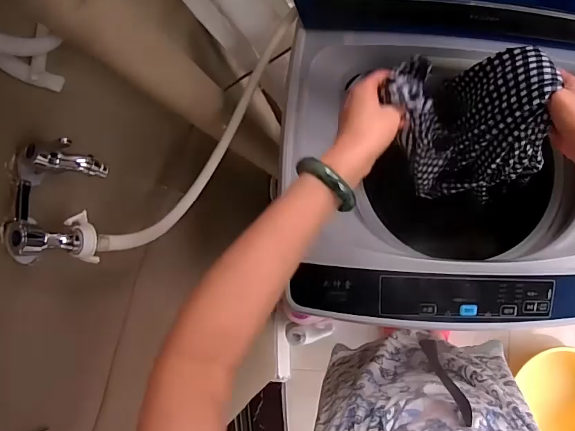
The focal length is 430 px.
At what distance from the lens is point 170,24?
1.875 ft

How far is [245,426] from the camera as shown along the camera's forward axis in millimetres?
1485

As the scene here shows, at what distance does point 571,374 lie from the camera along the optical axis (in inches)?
41.28

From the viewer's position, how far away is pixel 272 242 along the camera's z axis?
36.3 cm

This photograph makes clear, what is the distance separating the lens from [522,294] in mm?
513

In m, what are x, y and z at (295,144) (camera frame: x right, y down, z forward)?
(0.008, -0.100, 0.603)

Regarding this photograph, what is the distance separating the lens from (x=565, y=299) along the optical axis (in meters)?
0.501

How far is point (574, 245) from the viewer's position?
507 millimetres

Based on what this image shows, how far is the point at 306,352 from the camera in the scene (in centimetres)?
149.1

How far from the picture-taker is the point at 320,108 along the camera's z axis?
1.939 ft

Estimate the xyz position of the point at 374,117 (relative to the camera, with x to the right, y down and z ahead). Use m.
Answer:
(0.078, -0.093, 0.393)

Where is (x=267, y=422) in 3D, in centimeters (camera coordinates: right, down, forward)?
(-10.8, 73.6, 143.5)
